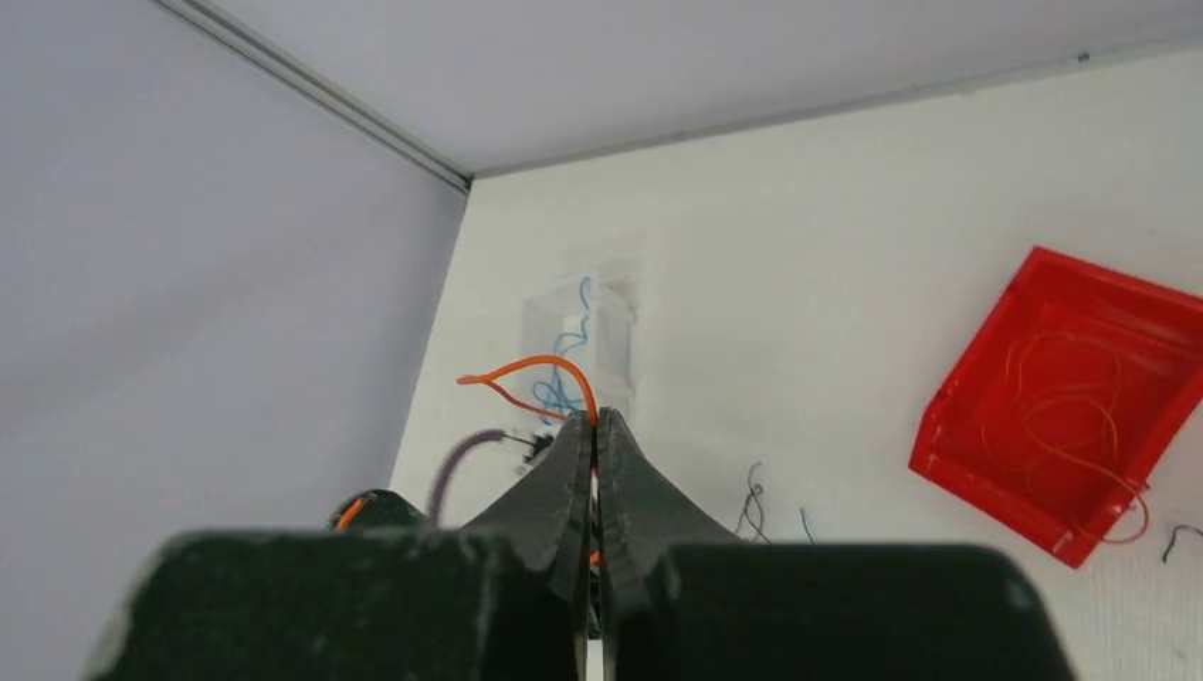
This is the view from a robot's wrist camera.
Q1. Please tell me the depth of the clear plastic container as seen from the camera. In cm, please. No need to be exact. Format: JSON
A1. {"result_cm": 73}

